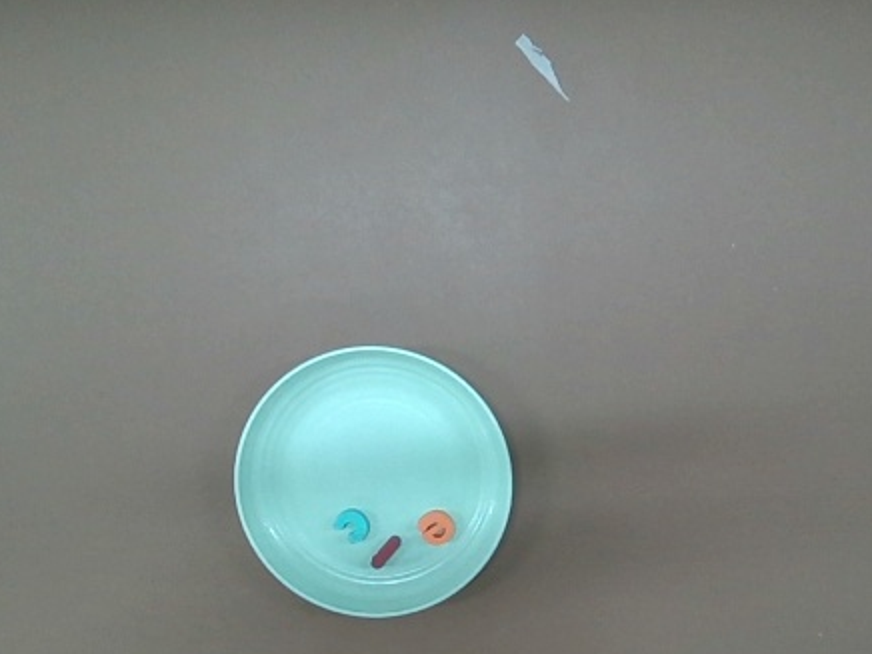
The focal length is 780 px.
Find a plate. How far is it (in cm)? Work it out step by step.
Position in the image: (371, 439)
Endpoints: (235, 482), (511, 482)
Span in the image = 511 - 235 = 276 px
True span ~ 19.7 cm
Distance from the camera = focal length * true span / span in the image = 780 * 19.7 / 276 = 55.7 cm
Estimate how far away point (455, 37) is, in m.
0.535
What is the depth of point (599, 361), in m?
0.567
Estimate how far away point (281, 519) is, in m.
0.569
